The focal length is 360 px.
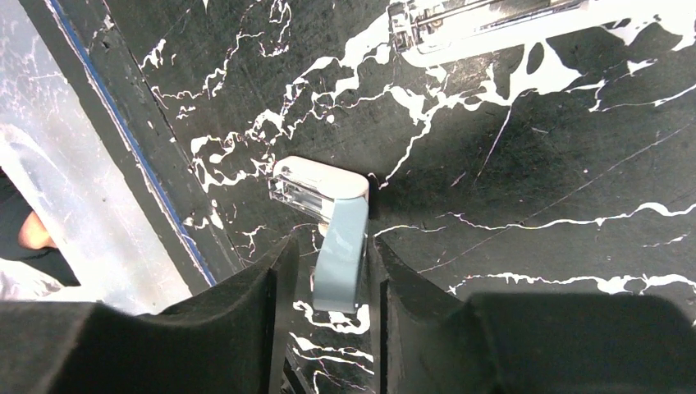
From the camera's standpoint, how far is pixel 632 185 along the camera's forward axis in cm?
12.2

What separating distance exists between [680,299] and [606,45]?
9.5cm

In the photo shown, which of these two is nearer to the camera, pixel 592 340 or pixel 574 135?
pixel 592 340

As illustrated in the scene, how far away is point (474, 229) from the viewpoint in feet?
0.534

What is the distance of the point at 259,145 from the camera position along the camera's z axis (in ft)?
0.721

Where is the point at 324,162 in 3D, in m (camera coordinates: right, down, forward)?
(-0.013, -0.021, 0.196)

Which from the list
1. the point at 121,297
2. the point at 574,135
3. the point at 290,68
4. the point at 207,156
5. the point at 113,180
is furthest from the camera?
the point at 121,297

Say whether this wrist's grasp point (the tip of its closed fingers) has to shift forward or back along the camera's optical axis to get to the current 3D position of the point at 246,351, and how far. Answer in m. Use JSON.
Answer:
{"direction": "back", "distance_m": 0.073}

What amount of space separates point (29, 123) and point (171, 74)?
0.357 metres

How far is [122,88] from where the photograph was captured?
283 mm

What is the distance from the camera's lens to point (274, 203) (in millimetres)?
236

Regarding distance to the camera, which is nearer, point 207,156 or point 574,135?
point 574,135

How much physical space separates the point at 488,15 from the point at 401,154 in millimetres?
66

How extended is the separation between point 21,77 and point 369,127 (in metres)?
0.449

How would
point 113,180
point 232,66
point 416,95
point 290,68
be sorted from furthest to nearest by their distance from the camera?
point 113,180 > point 232,66 > point 290,68 > point 416,95

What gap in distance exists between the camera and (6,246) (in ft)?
2.162

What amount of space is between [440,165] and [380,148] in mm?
30

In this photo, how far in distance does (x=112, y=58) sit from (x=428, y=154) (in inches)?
10.28

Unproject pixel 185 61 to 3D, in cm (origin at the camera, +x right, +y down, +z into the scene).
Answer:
(-10.4, -8.8, 22.5)

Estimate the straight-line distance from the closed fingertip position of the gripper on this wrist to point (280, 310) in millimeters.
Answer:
42

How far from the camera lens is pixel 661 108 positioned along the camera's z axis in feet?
0.359

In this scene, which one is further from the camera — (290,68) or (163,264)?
(163,264)

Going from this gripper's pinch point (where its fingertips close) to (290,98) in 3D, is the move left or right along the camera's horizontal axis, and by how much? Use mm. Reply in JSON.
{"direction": "left", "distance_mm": 23}

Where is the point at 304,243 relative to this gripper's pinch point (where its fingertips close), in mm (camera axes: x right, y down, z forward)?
(-21, 11, 87)

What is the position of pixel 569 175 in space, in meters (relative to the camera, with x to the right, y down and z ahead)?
(0.082, -0.009, 0.132)

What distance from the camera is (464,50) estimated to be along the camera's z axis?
0.133 m

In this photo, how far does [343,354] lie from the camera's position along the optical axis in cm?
26.9
